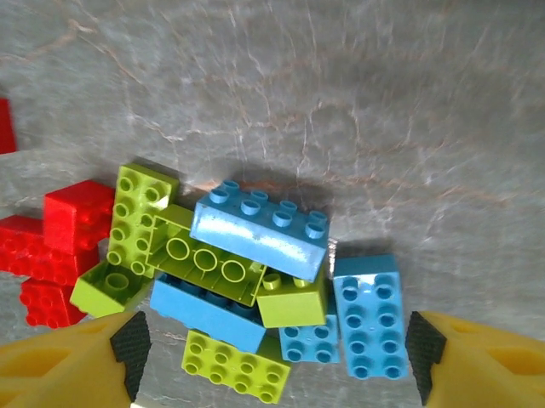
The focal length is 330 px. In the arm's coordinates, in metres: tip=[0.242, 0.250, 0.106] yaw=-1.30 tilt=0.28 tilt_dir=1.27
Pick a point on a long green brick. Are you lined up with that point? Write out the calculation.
Long green brick: pixel (258, 374)
Spot straight below the gripper: (308, 238)
Offset right in the image ≈ -0.028 m
Offset up in the image ≈ -0.095 m
Image right, in the arm's axes = (cos(yaw), sin(yaw)) = (cos(-1.30), sin(-1.30)) = (0.267, -0.964)
Image up, in the arm's axes = (-sin(yaw), cos(yaw)) = (0.964, 0.267)
Move = offset right × image right + offset up × image up = -0.028 × (0.267, -0.964) + (-0.095) × (0.964, 0.267) = (-0.099, 0.002) m
Goal = tip + move = (0.242, 0.250) + (-0.099, 0.002) = (0.143, 0.252) m
Distance to move = √((-0.099)² + 0.002²) = 0.099 m
Lined up (within 0.02 m)? 0.099 ≥ 0.02, so no
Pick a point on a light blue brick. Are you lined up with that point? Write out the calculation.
Light blue brick: pixel (230, 322)
Spot straight below the gripper: (308, 238)
Offset right in the image ≈ -0.039 m
Offset up in the image ≈ -0.050 m
Image right, in the arm's axes = (cos(yaw), sin(yaw)) = (cos(-1.30), sin(-1.30)) = (0.267, -0.964)
Image up, in the arm's axes = (-sin(yaw), cos(yaw)) = (0.964, 0.267)
Move = offset right × image right + offset up × image up = -0.039 × (0.267, -0.964) + (-0.050) × (0.964, 0.267) = (-0.059, 0.024) m
Goal = tip + move = (0.242, 0.250) + (-0.059, 0.024) = (0.183, 0.274) m
Distance to move = √((-0.059)² + 0.024²) = 0.064 m
Lined up (within 0.02 m)? 0.064 ≥ 0.02, so no
